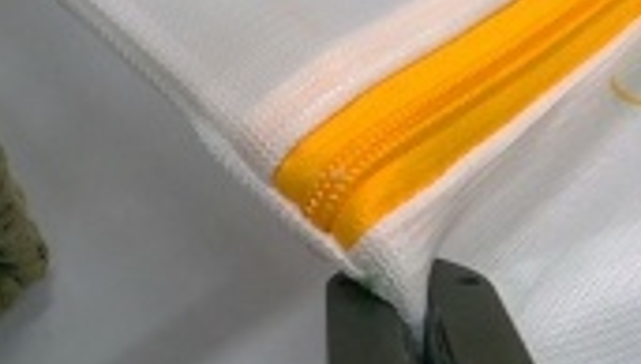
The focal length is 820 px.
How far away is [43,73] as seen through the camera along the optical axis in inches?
6.20

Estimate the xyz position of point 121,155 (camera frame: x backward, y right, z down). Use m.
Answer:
(-0.150, -0.036, -0.005)

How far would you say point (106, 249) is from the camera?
0.460 ft

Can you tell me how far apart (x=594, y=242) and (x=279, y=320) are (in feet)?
0.171

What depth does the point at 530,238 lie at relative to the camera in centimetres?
12.0

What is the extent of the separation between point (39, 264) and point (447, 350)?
0.257 feet

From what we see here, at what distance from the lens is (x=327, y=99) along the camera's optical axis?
3.71 inches

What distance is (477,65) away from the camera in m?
0.103

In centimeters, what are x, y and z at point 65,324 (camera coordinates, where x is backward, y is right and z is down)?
(-13.2, -4.2, 2.4)

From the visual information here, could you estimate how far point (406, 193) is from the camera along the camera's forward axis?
0.299 ft

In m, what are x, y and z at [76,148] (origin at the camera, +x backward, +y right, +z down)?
(-0.150, -0.045, -0.006)

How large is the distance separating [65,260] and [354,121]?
0.068 m

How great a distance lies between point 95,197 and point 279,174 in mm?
65

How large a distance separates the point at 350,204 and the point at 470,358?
0.076ft

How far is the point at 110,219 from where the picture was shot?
0.470ft

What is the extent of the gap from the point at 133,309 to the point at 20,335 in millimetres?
18

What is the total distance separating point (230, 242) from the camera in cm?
14.4

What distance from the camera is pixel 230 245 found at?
5.64 inches
